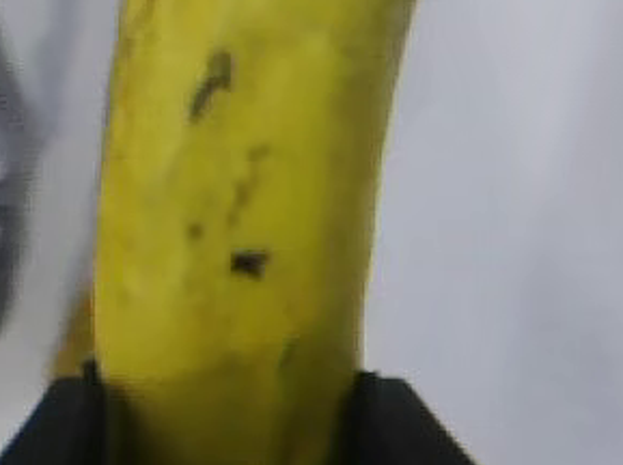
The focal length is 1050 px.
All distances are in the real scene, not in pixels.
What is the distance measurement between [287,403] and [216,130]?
0.028 m

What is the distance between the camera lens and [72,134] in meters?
0.365

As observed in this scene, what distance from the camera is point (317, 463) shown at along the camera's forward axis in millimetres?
107

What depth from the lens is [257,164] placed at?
0.096 metres

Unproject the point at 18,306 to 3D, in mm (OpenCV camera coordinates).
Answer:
(-101, 26, 358)

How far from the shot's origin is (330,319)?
10.3 cm

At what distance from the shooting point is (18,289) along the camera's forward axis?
1.176ft

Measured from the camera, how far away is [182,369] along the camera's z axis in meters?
0.101

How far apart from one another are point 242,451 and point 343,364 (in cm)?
1.4

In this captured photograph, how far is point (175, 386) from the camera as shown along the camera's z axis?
0.335ft

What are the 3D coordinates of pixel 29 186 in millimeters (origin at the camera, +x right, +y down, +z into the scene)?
(-98, -16, 362)

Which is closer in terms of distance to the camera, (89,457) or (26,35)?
(89,457)

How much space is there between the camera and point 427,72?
0.368 metres

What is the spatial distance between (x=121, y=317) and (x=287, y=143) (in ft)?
0.082

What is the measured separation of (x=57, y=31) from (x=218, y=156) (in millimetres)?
293

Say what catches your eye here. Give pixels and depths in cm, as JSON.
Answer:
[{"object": "banana", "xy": [242, 179], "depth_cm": 9.6}]
